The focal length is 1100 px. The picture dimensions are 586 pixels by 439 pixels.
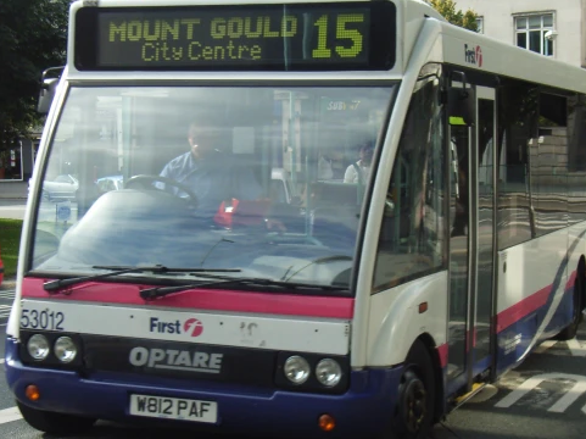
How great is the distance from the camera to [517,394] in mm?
7957

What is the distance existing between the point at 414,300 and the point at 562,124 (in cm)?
413

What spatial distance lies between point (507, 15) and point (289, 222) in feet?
143

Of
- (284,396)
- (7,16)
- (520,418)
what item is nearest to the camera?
(284,396)

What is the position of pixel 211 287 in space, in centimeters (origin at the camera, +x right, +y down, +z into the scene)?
(-41, 34, 548)

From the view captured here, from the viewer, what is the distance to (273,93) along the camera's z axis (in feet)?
19.1

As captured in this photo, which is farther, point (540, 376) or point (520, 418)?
point (540, 376)

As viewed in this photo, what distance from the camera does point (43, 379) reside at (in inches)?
229

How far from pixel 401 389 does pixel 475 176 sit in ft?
6.04

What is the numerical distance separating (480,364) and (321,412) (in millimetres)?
2097

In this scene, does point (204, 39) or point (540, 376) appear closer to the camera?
point (204, 39)

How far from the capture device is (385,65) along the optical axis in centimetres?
569

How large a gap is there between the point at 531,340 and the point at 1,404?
13.0 ft

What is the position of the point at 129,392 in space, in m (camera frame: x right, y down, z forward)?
(-0.83, 0.88, 5.61)

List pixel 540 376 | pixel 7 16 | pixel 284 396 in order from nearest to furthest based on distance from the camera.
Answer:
pixel 284 396 < pixel 540 376 < pixel 7 16

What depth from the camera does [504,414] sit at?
24.0ft

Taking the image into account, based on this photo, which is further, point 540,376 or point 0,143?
point 0,143

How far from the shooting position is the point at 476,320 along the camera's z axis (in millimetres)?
6982

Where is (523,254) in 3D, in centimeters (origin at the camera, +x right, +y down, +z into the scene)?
(169, 25, 809)

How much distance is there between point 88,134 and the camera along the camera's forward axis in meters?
6.09

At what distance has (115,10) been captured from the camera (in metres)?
6.25

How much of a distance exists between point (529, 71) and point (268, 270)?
3.59 metres

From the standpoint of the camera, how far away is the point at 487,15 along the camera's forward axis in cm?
4783
